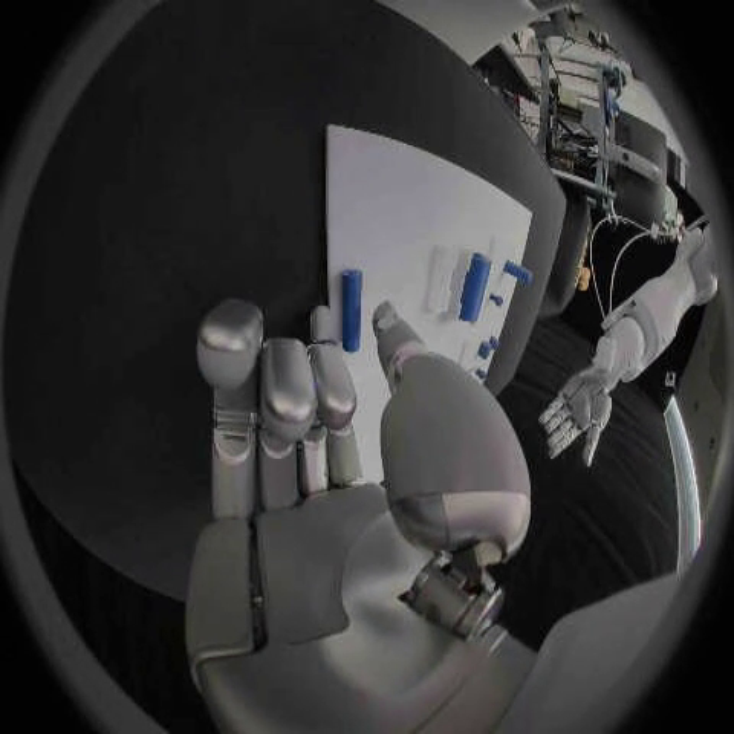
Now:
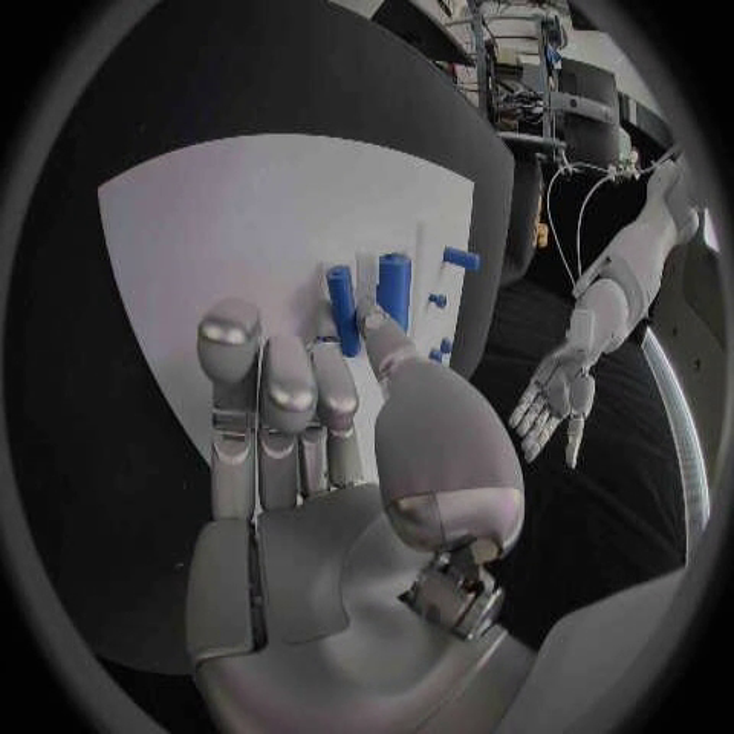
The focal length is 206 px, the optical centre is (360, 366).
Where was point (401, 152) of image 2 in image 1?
[490, 180]
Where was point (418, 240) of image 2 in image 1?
[489, 249]
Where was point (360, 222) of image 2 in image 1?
[462, 222]
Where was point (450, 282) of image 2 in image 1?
[505, 288]
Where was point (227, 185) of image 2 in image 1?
[402, 164]
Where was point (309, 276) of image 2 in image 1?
[431, 245]
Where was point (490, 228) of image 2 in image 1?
[538, 256]
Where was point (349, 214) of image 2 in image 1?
[458, 214]
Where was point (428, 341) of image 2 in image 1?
[482, 334]
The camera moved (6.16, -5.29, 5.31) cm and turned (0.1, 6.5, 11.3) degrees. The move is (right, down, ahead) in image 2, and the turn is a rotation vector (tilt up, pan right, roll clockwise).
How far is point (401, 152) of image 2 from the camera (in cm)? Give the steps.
In image 1: (490, 180)
Lens distortion: too large to triangulate
Depth ≈ 14.2 cm
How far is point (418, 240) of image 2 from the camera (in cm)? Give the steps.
In image 1: (489, 249)
Lens distortion: too large to triangulate
Depth ≈ 19.0 cm
